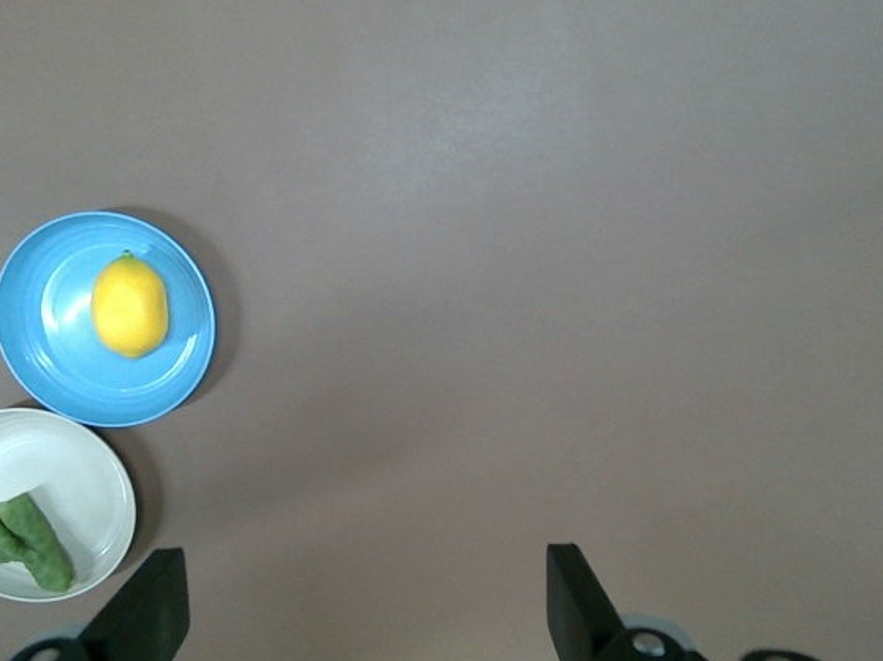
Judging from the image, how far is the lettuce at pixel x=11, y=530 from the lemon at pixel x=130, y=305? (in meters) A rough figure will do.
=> Roughly 0.27 m
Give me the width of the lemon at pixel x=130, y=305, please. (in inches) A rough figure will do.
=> Roughly 3 in
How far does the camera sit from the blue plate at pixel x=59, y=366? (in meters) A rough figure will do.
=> Roughly 0.57 m
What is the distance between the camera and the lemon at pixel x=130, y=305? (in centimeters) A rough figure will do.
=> Roughly 51 cm
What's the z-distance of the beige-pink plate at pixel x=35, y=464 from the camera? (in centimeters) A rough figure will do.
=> Roughly 59 cm
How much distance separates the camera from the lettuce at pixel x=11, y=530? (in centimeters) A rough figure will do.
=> Roughly 58 cm
